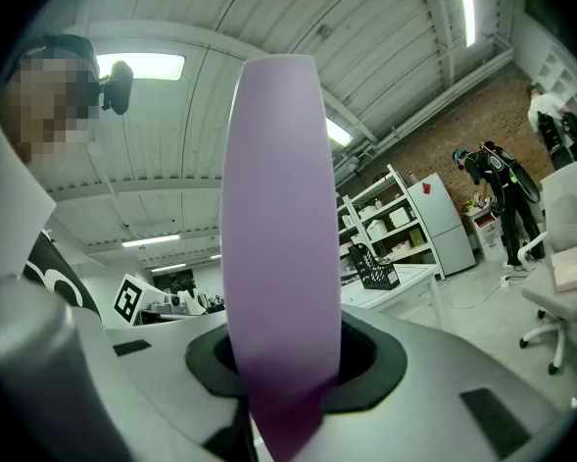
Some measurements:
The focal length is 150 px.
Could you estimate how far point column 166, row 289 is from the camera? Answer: Its depth is about 4990 millimetres.
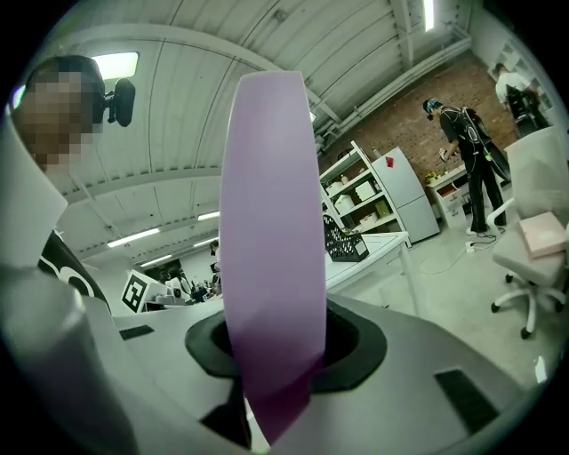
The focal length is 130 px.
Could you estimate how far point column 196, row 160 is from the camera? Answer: Its depth is about 1947 millimetres.
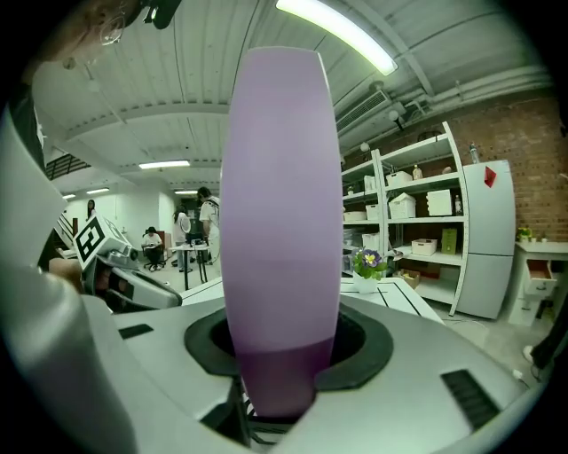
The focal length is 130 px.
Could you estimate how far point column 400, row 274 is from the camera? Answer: Its depth is about 1393 millimetres.
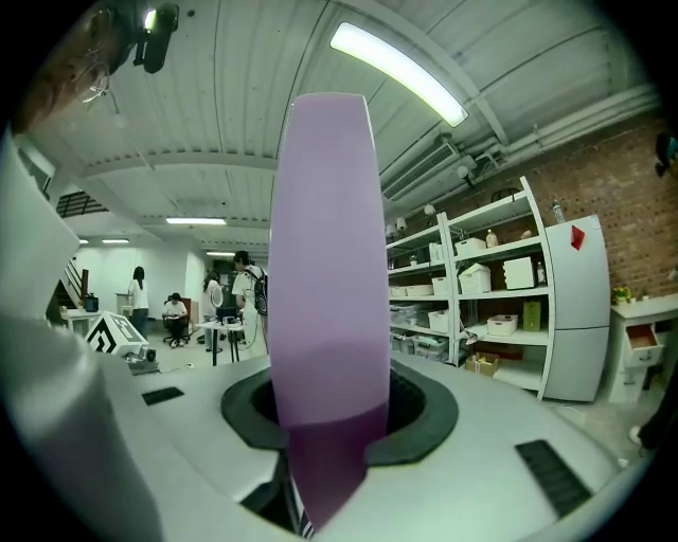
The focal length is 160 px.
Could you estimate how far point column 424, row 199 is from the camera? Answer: Its depth is about 2436 millimetres.
